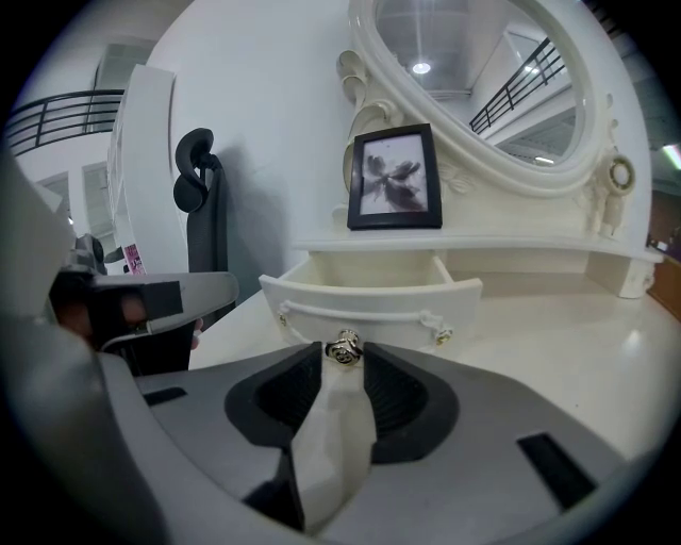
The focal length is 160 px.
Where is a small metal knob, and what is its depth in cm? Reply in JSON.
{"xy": [344, 350], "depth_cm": 10.1}
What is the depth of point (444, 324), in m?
0.100
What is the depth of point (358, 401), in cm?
9.6
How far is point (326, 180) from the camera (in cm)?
30.4
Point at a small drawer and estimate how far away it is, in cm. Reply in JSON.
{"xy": [402, 299], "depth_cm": 9.8}
